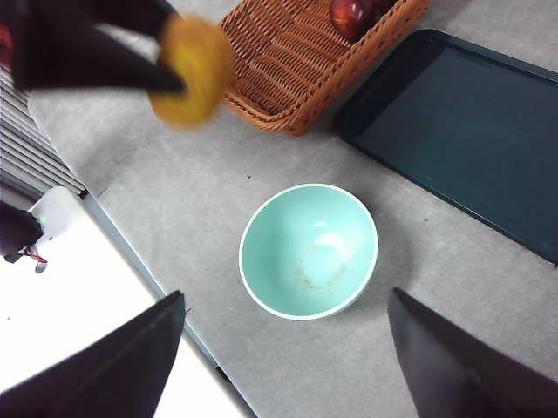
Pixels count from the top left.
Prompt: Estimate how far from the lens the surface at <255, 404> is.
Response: 338 mm

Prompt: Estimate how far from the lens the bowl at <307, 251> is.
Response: 380 mm

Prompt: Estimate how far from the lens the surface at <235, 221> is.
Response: 427 mm

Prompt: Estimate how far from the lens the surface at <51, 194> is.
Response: 543 mm

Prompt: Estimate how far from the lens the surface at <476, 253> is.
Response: 330 mm

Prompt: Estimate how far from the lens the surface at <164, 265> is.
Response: 432 mm

